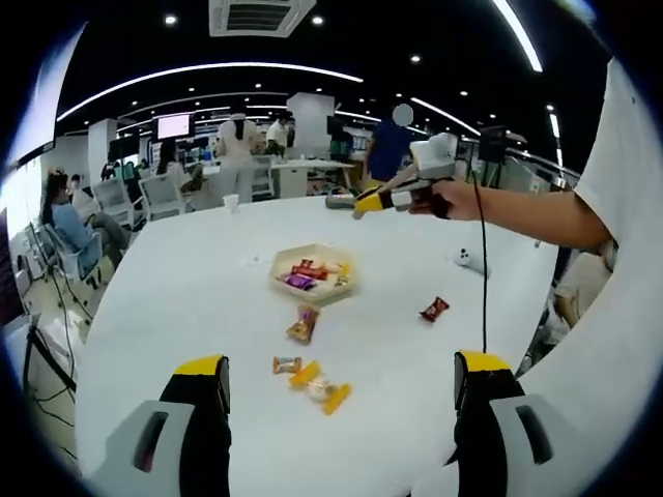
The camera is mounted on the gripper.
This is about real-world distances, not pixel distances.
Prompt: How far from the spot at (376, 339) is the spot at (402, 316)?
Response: Roughly 8.4 centimetres.

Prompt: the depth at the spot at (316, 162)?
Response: 329.4 centimetres.

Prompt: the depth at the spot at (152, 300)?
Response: Maybe 35.9 centimetres.

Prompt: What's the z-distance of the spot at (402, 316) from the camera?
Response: Around 40.9 centimetres.

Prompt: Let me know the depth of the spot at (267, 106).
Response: Roughly 493.2 centimetres from the viewpoint.

